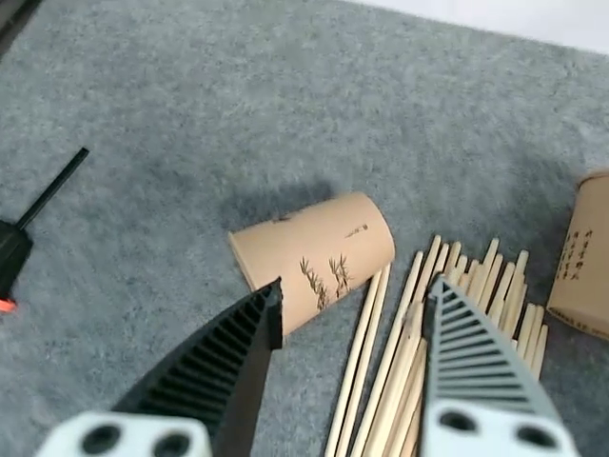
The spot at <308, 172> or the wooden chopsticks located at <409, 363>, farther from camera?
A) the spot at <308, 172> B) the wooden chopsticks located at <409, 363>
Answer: A
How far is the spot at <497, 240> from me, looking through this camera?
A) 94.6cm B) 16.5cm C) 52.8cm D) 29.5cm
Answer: D
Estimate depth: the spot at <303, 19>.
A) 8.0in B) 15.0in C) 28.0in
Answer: B
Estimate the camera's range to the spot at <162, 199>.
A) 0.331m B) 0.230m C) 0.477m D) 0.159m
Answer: A
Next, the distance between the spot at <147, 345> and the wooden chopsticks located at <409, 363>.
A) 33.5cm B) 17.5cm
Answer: B
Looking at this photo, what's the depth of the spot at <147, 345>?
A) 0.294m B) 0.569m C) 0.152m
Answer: A
